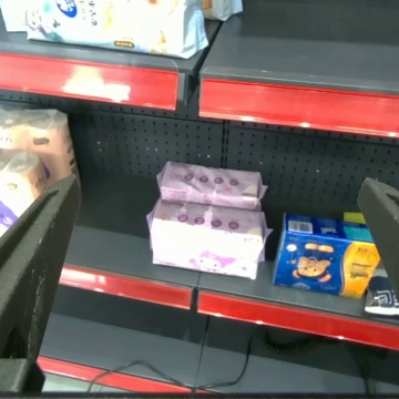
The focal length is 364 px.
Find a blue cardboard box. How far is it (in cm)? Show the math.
Pixel: (321, 255)
Edges: (278, 247), (376, 265)
Apparent span = √((376 − 278)² + (265 − 247)²) = 100 px
Actual span ≈ 16.3 cm
Distance from the camera = focal length × actual span / apparent span = 364 × 16.3 / 100 = 59.3 cm
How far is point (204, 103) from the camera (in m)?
0.398
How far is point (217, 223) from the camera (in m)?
0.648
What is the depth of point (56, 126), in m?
0.687
